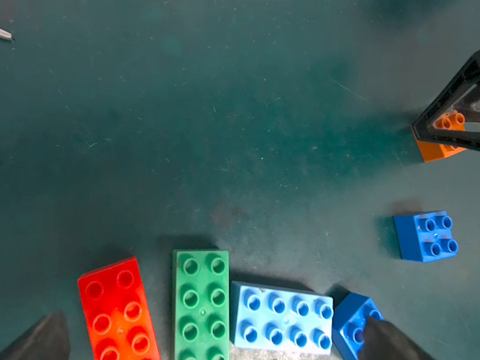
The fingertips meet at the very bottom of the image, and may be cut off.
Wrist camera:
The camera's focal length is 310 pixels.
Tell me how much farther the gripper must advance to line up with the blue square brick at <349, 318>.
Approximately 7.2 centimeters.

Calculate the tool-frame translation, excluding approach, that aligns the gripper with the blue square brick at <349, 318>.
Right by 8.5 centimeters and down by 8.3 centimeters.

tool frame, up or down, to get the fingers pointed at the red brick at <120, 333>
Down.

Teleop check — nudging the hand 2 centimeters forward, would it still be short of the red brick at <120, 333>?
Yes.

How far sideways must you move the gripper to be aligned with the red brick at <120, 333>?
Left by 5.0 centimeters.

